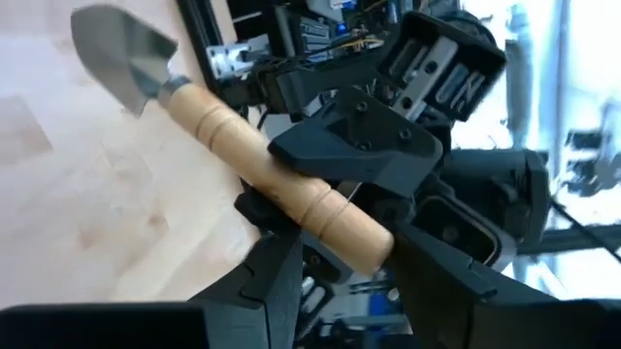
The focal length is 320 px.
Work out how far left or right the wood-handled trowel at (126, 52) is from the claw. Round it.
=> Left 8 cm.
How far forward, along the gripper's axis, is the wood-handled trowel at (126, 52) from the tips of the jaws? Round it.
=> 3 cm.
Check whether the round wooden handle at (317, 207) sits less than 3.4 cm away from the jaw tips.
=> Yes.
